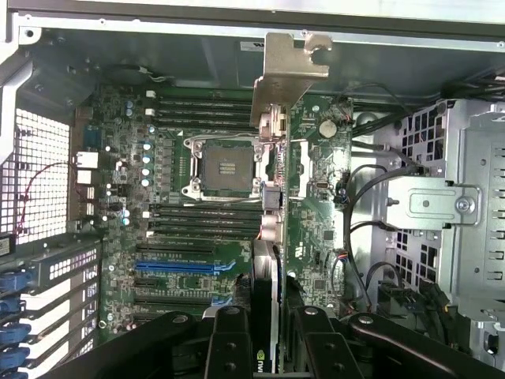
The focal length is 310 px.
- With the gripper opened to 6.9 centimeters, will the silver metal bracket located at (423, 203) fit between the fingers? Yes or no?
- yes
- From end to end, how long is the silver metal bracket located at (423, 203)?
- approx. 8.5 centimeters
